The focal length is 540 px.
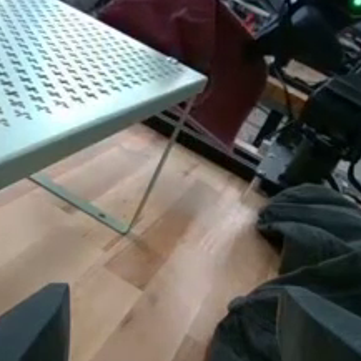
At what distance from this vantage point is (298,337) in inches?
3.71

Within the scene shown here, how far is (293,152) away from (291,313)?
2.434 feet

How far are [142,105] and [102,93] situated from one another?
0.026m

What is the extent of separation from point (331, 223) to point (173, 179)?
0.189 meters

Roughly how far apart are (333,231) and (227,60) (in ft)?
0.766

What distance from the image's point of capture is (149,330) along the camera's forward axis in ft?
1.257

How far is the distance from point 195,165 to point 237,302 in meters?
0.331

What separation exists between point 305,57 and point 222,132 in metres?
0.128

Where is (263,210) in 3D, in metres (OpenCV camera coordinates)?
(0.099, 0.037, 0.668)

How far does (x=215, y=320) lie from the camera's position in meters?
0.432

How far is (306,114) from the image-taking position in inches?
29.42

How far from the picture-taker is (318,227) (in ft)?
2.030

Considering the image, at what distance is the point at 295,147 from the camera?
2.691ft

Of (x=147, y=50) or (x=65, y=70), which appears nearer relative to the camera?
(x=65, y=70)

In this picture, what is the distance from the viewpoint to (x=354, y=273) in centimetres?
42.2

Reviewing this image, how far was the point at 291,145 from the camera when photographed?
829 mm

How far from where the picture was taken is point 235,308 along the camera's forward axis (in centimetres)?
42.5

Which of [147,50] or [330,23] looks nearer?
[147,50]

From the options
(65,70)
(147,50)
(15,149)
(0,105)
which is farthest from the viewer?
(147,50)

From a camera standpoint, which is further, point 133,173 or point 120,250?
point 133,173

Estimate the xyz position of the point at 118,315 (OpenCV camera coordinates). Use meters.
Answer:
(-0.045, 0.098, 0.383)

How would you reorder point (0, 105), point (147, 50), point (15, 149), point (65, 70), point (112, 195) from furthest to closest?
point (112, 195), point (147, 50), point (65, 70), point (0, 105), point (15, 149)

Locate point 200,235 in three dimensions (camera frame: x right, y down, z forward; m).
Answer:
(0.019, 0.057, 0.556)
